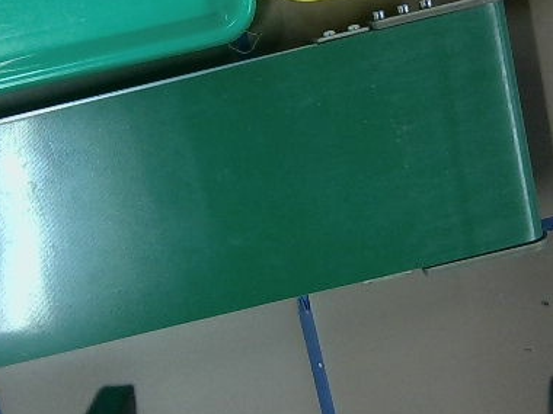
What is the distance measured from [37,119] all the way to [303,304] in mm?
228

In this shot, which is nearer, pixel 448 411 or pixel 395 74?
pixel 395 74

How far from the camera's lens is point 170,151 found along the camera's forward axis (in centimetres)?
40.0

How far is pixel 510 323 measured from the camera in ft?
1.68

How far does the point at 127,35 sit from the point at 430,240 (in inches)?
9.30

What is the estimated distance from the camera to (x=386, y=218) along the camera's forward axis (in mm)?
412

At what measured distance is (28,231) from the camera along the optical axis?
0.41 metres

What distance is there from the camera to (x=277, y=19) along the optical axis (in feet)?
1.47

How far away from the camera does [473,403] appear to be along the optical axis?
0.53 meters

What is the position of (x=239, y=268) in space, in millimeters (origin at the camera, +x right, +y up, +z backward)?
(-23, -37, -418)

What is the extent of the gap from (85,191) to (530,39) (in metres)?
0.31

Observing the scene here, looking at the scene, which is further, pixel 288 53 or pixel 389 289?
pixel 389 289

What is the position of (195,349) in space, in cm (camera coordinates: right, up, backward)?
(-5.9, -10.5, -51.0)

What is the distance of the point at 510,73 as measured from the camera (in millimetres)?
393

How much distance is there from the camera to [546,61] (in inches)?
18.04

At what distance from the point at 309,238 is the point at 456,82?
5.05 inches

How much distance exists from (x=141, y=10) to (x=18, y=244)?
0.17 meters

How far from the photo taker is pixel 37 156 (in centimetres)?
40.0

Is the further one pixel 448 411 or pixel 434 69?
pixel 448 411

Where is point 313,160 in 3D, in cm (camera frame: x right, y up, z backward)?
(2.2, 2.8, -40.3)

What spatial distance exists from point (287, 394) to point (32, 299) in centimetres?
20.5
